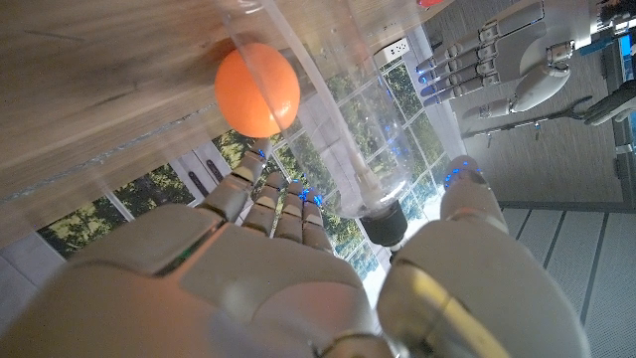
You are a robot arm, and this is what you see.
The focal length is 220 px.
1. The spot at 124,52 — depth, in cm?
Roughly 12.2 centimeters.
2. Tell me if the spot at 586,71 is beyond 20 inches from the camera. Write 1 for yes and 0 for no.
1
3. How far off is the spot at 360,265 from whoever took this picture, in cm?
Roughly 73.6 centimeters.
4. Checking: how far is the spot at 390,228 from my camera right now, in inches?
Roughly 6.0 inches.
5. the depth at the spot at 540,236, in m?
Roughly 1.601 meters.
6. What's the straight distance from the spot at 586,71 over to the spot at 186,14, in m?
Roughly 2.009 meters.
